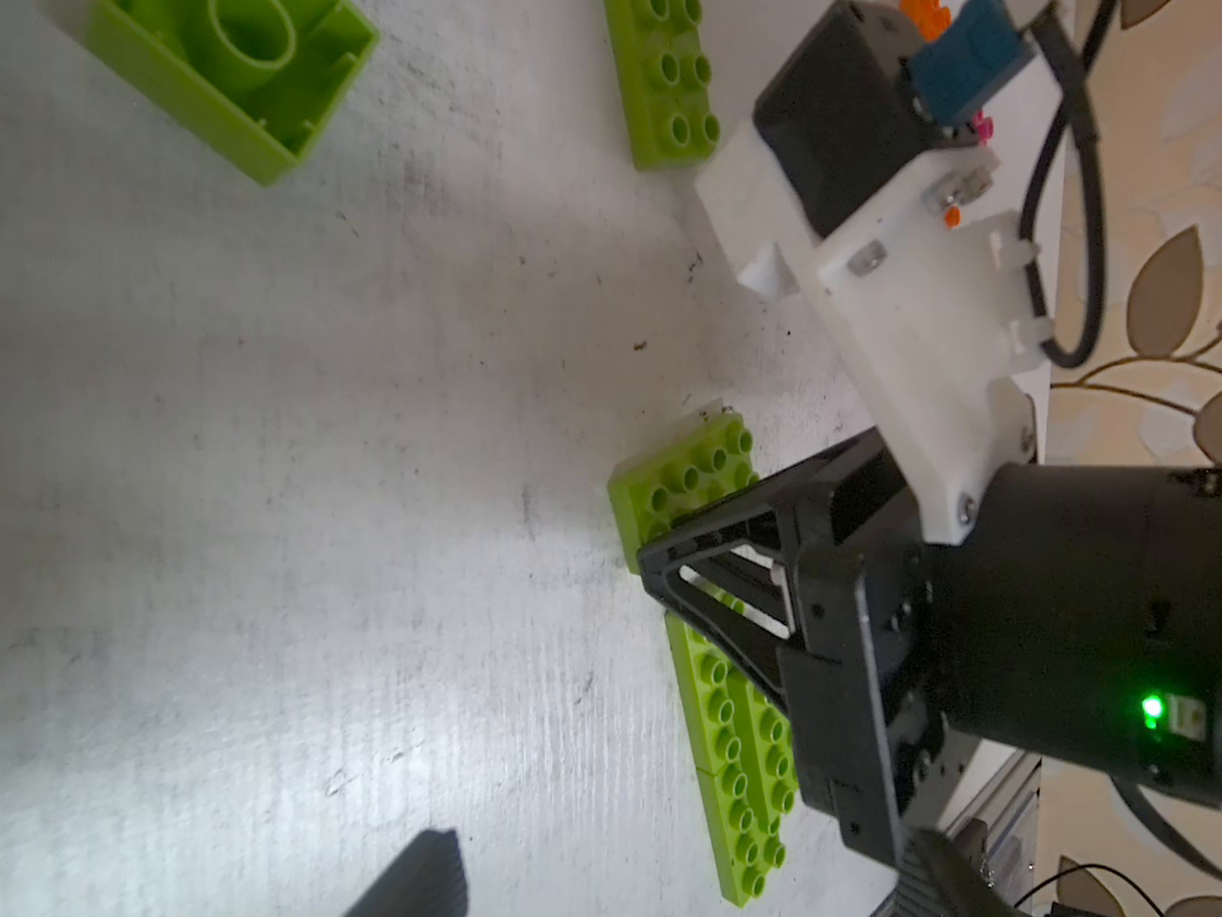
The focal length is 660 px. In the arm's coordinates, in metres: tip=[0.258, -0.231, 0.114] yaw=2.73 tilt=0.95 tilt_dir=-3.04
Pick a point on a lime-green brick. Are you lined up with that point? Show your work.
Lime-green brick: at (229, 31)
Going straight down, the gripper lands at: (365, 704)
Gap right in the picture ≈ -0.028 m
Gap up in the picture ≈ 0.125 m
Picture right, in the arm's axes = (cos(yaw), sin(yaw)) = (cos(2.73), sin(2.73)) = (-0.916, 0.400)
Picture up, in the arm's axes = (-sin(yaw), cos(yaw)) = (-0.400, -0.916)
Move = gap right × picture right + gap up × picture up = -0.028 × (-0.916, 0.400) + 0.125 × (-0.400, -0.916) = (-0.024, -0.126) m
Goal = tip + move = (0.258, -0.231) + (-0.024, -0.126) = (0.234, -0.357) m
Length of the move = √((-0.024)² + (-0.126)²) = 0.128 m
Lined up (within 0.02 m)? 0.128 ≥ 0.02, so no
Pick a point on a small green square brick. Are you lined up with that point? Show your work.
Small green square brick: at (696, 470)
Going straight down, the gripper lands at: (365, 704)
Gap right in the picture ≈ 0.105 m
Gap up in the picture ≈ 0.049 m
Picture right, in the arm's axes = (cos(yaw), sin(yaw)) = (cos(2.73), sin(2.73)) = (-0.916, 0.400)
Picture up, in the arm's axes = (-sin(yaw), cos(yaw)) = (-0.400, -0.916)
Move = gap right × picture right + gap up × picture up = 0.105 × (-0.916, 0.400) + 0.049 × (-0.400, -0.916) = (-0.116, -0.003) m
Goal = tip + move = (0.258, -0.231) + (-0.116, -0.003) = (0.142, -0.234) m
Length of the move = √((-0.116)² + (-0.003)²) = 0.116 m
Lined up (within 0.02 m)? 0.116 ≥ 0.02, so no
